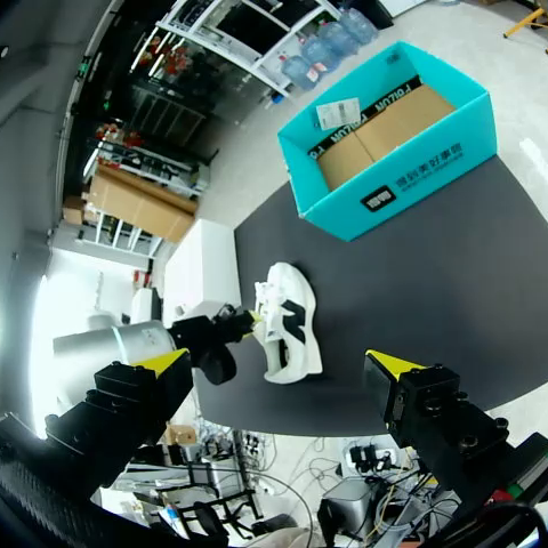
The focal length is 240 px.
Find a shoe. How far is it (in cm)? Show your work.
Position in the image: (285, 297)
Edge pixels: (264, 324), (312, 320)
Size in pixels = √((312 − 264)² + (324 − 320)²) = 48 px
Actual size ≈ 10.9 cm
Distance from the camera = focal length × actual size / size in pixels = 240 × 10.9 / 48 = 54.5 cm
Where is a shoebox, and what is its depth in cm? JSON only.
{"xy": [405, 125], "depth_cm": 43.1}
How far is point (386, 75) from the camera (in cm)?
38.7
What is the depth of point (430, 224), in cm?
38.1
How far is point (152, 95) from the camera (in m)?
3.25
